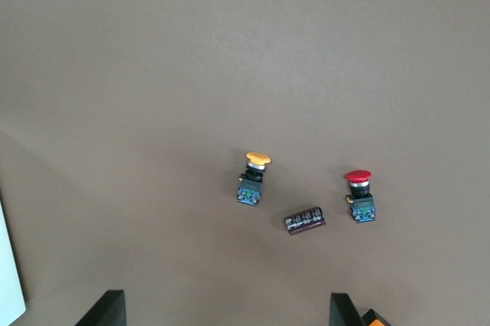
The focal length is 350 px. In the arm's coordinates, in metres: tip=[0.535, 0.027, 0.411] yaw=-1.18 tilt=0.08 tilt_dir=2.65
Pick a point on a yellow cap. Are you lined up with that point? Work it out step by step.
Yellow cap: at (256, 158)
Where the gripper would land: (260, 171)
Error right in the picture: about -0.005 m
Error up in the picture: about 0.019 m
Picture right, in the arm's axes = (cos(yaw), sin(yaw)) = (cos(-1.18), sin(-1.18)) = (0.381, -0.925)
Picture up, in the arm's axes = (-sin(yaw), cos(yaw)) = (0.925, 0.381)
Move = error right * picture right + error up * picture up = -0.005 * (0.381, -0.925) + 0.019 * (0.925, 0.381) = (0.016, 0.012) m
Target = tip + move = (0.535, 0.027) + (0.016, 0.012) = (0.551, 0.039) m
Length of the move = sqrt(0.016^2 + 0.012^2) = 0.02000 m
Lined up (within 0.02 m)? 0.02000 >= 0.02, so no
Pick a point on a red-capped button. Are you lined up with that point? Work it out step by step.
Red-capped button: at (357, 177)
Where the gripper would land: (260, 171)
Error right in the picture: about 0.149 m
Error up in the picture: about -0.011 m
Picture right, in the arm's axes = (cos(yaw), sin(yaw)) = (cos(-1.18), sin(-1.18)) = (0.381, -0.925)
Picture up, in the arm's axes = (-sin(yaw), cos(yaw)) = (0.925, 0.381)
Move = error right * picture right + error up * picture up = 0.149 * (0.381, -0.925) + (-0.011) * (0.925, 0.381) = (0.047, -0.142) m
Target = tip + move = (0.535, 0.027) + (0.047, -0.142) = (0.582, -0.115) m
Length of the move = sqrt(0.047^2 + (-0.142)^2) = 0.150 m
Lined up (within 0.02 m)? 0.150 >= 0.02, so no
